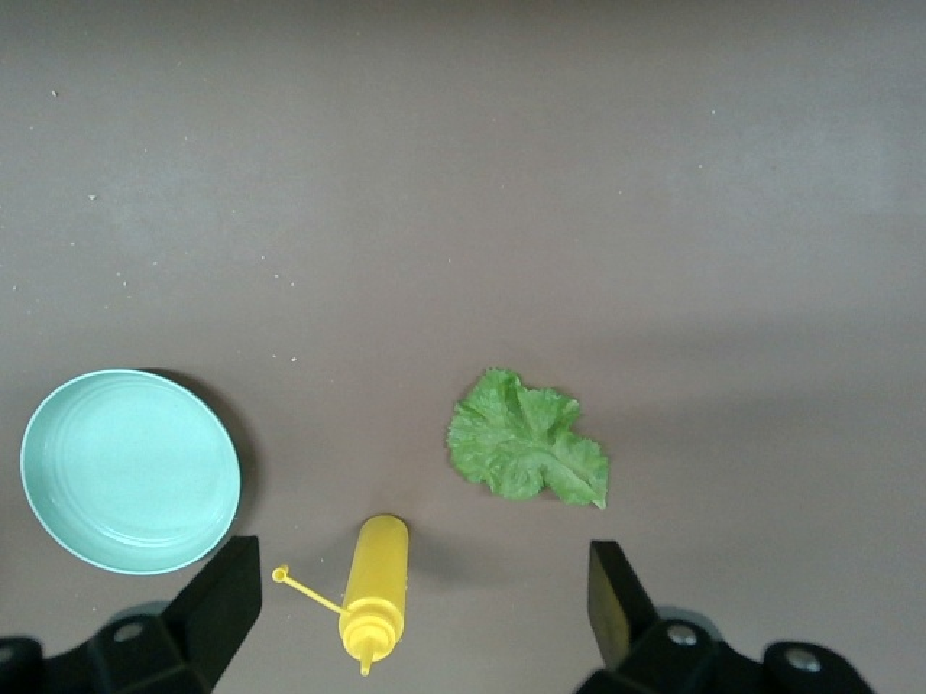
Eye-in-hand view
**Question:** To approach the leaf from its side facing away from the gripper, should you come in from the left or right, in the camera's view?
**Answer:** Right.

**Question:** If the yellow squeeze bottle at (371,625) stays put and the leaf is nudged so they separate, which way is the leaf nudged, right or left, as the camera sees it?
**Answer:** Right.

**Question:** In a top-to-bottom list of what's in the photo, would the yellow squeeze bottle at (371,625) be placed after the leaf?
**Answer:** Yes.

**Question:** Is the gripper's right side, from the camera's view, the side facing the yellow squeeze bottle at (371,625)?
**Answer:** No.

